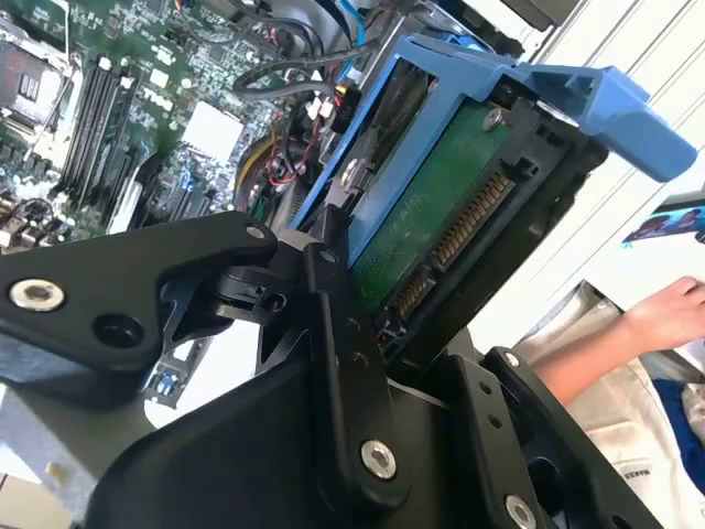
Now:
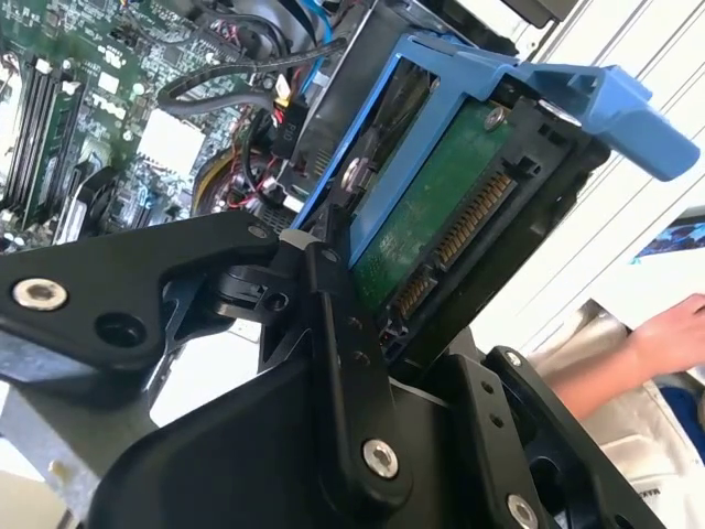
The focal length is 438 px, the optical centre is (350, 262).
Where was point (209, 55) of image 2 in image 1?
[249, 54]
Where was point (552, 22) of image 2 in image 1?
[552, 26]
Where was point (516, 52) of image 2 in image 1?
[521, 53]
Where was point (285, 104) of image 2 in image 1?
[343, 90]
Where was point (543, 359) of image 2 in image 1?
[542, 341]
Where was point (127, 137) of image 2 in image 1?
[172, 126]
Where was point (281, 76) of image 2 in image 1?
[316, 72]
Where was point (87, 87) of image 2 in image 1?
[140, 82]
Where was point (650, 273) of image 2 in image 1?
[641, 257]
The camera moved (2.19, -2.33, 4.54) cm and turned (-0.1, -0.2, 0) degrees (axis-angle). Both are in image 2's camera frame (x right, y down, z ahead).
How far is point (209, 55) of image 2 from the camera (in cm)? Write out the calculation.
Same point in image 1: (249, 54)
Lens distortion: small
With the camera's turn undone = (249, 54) rotated by (0.1, 0.2, 0) degrees = (251, 53)
Disparity in x = 251 - 209 = 42 px
Pixels from centre = 251 - 350 = -99 px
Depth = (focal length * move right - pixels from centre * move ahead) / disparity = (438 * 2.19 - (-99) * 4.54) / 42 = (959.22 - (-449.46)) / 42 = 1408.68 / 42 = 33.5 cm
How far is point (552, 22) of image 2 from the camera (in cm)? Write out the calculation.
Same point in image 1: (552, 26)
Lens distortion: small
With the camera's turn undone = (552, 26) rotated by (0.1, 0.2, 0) degrees = (554, 25)
Disparity in y = 25 - 22 = 3 px, too small to triangulate
Estimated depth ~ 19.0 cm
